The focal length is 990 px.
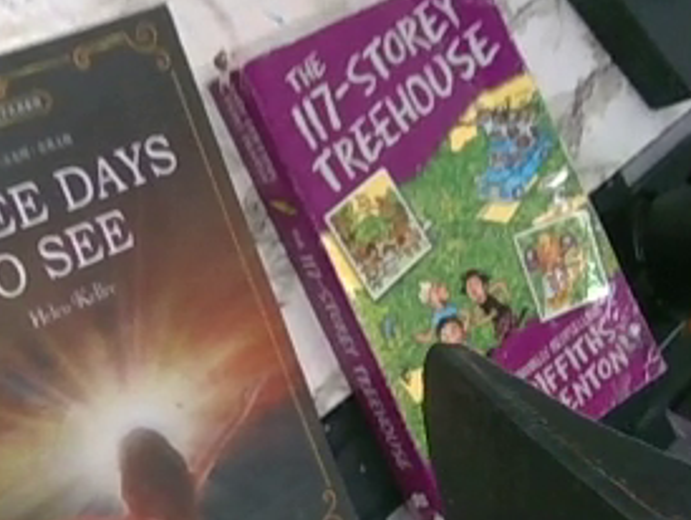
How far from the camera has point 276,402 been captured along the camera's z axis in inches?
14.25

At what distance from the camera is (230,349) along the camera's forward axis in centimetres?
35.2

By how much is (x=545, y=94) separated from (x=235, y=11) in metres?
0.189

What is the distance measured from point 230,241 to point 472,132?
126 millimetres

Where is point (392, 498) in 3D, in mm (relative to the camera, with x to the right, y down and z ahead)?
(18, 96, 411)

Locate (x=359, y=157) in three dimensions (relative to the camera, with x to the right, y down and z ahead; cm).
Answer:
(0.4, -4.0, 39.2)

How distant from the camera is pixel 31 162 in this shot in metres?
0.314

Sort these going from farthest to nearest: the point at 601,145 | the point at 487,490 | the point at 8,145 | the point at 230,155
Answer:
the point at 601,145
the point at 230,155
the point at 8,145
the point at 487,490

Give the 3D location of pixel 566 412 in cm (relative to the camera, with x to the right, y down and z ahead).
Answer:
(2.5, 1.7, 11.9)

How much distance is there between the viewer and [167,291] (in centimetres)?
34.0

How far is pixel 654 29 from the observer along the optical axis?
544 mm

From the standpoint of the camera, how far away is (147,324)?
333 mm

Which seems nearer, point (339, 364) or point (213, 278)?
point (213, 278)

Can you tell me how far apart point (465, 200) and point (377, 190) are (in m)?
0.045

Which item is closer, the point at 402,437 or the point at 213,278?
the point at 213,278

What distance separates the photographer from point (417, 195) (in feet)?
1.338

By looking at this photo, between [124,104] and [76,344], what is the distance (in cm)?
8.5

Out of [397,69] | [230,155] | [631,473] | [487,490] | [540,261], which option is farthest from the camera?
[540,261]

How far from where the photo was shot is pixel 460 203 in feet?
1.377

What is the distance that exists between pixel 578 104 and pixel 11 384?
0.344m

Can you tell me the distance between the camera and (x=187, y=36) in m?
0.378

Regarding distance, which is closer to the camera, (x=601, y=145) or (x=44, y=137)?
(x=44, y=137)

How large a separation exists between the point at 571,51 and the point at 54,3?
0.293 m
